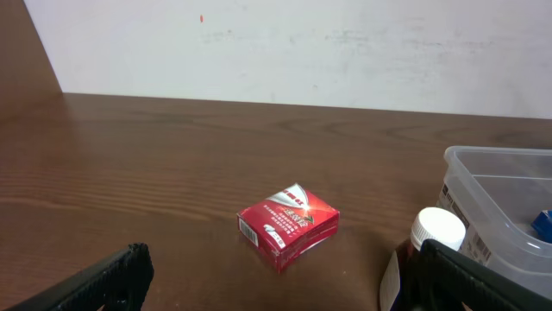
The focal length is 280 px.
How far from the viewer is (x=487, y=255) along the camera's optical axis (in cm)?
23.7

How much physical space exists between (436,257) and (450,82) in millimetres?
617

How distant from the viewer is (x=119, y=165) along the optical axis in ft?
1.377

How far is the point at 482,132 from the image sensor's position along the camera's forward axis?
533 millimetres

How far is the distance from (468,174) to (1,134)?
0.714 m

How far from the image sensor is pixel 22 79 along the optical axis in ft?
1.927

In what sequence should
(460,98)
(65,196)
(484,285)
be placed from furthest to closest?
(460,98), (65,196), (484,285)

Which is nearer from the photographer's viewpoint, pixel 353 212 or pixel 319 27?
pixel 353 212

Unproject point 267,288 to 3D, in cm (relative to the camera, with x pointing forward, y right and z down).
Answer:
(26.1, -1.0, 12.3)

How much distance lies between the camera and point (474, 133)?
532mm

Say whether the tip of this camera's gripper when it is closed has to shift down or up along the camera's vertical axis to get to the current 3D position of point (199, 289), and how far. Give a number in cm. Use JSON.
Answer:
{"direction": "down", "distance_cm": 9.0}

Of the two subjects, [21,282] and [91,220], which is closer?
[21,282]

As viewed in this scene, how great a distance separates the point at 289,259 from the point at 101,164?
0.327 metres

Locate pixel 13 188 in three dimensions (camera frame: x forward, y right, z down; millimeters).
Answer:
(371, -355, 43)

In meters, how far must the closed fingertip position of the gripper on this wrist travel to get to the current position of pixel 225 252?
0.216

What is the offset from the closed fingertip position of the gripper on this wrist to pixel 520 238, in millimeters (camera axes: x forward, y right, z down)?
(103, 174, 25)

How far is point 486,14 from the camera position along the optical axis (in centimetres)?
50.5

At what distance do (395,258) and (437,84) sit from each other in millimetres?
484

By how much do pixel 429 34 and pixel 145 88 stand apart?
619 millimetres

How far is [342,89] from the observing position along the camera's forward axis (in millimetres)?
607

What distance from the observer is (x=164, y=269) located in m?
0.275

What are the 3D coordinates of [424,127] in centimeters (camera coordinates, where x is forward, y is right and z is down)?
(54.9, 28.9, -5.7)

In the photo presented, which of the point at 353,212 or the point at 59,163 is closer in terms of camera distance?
the point at 353,212

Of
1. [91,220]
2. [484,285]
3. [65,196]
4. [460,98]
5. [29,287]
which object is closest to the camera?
[484,285]

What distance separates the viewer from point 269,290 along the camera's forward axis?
25.9 cm

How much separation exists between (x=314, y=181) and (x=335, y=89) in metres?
0.289

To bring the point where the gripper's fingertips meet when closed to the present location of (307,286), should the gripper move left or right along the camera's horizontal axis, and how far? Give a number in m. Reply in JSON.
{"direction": "right", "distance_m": 0.029}
